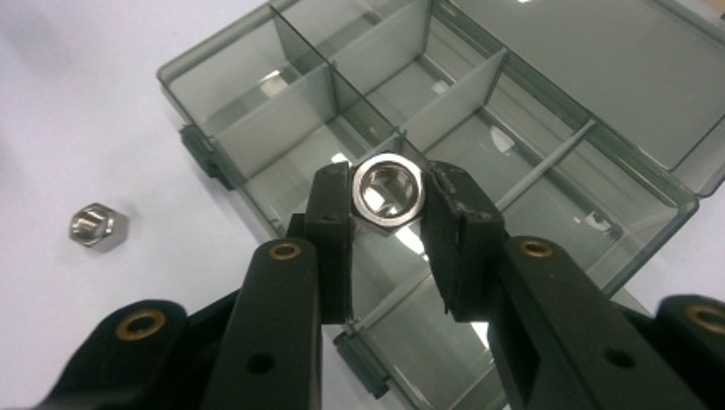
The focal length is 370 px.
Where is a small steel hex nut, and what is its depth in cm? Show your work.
Location: (100, 224)
Edge pixels: (91, 247), (107, 209)
Span in pixels = √((107 − 91)² + (247 − 209)²) = 41 px
Actual span ≈ 1.9 cm
Distance from the camera = focal length × actual span ÷ span in pixels = 370 × 1.9 ÷ 41 = 17.1 cm
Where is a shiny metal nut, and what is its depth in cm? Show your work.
Location: (389, 192)
Edge pixels: (388, 154), (388, 234)
Span in pixels = 234 − 154 = 80 px
Actual span ≈ 2.1 cm
Distance from the camera = focal length × actual span ÷ span in pixels = 370 × 2.1 ÷ 80 = 9.7 cm
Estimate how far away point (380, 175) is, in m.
0.097
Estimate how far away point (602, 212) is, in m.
0.177
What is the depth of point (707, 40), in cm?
20.5
